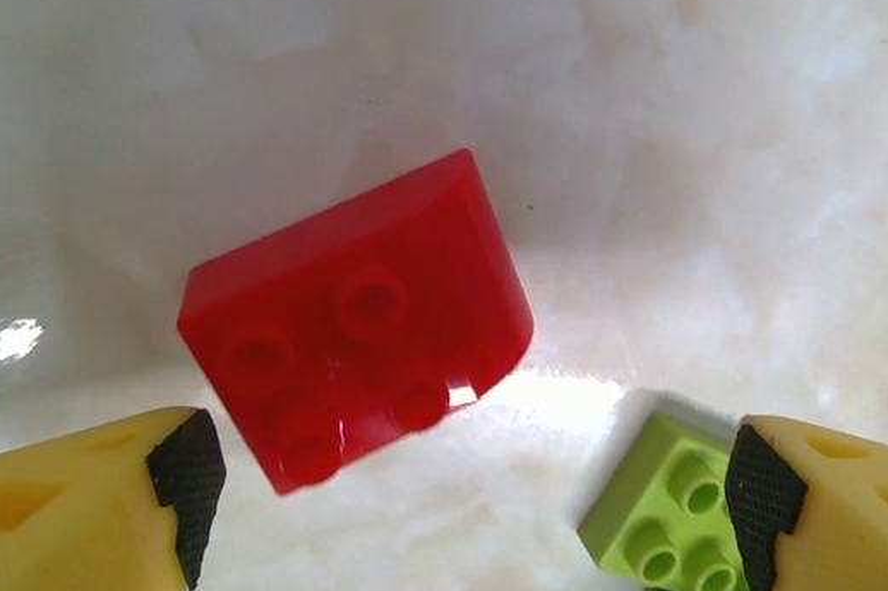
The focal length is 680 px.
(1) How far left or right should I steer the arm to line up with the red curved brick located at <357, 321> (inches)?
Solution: 0.6 inches left
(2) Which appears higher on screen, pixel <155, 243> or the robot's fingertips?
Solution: pixel <155, 243>
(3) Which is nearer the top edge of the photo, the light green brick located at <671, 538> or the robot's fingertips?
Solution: the robot's fingertips
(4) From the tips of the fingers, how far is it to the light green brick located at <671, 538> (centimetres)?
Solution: 6.5 centimetres
